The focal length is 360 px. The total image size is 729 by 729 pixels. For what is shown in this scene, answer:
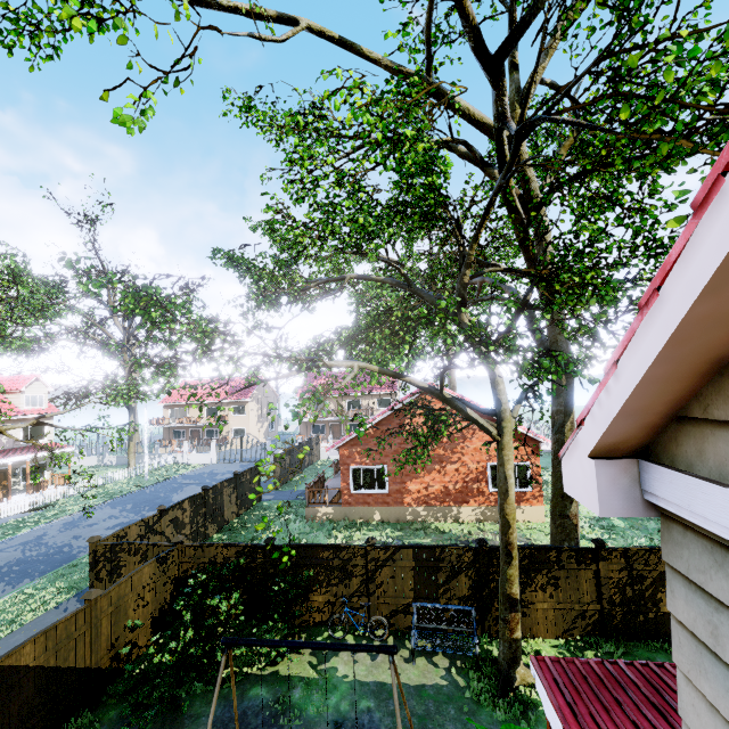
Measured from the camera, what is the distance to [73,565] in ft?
53.1

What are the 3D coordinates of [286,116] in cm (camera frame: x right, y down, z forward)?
(-206, -655, 963)

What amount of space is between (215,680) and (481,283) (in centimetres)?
1759

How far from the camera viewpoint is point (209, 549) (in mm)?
11203

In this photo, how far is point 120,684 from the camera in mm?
8258

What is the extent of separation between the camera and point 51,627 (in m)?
7.41

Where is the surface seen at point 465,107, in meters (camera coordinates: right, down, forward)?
(3.43, -8.74, 12.41)

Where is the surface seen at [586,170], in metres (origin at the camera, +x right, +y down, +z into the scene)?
(6.00, -5.26, 9.88)

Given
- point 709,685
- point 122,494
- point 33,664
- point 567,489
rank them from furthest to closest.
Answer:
point 122,494 > point 33,664 > point 567,489 > point 709,685

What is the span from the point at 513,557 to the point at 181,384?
57.2 meters

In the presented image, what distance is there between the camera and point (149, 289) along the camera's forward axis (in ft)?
19.5

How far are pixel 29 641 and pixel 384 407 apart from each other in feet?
135

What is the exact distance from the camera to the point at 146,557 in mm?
11469

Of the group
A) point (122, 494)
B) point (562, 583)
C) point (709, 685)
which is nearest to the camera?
point (709, 685)

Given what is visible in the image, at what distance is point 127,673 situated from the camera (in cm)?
903

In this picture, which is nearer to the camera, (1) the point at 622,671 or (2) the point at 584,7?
(1) the point at 622,671

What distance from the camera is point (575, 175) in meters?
10.0

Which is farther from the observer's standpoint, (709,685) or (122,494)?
(122,494)

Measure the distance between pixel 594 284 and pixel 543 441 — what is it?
37.6ft

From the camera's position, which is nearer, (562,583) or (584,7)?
(584,7)

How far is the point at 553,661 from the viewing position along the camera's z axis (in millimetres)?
4758

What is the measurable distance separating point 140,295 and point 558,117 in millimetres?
7448

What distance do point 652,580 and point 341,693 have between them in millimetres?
8216
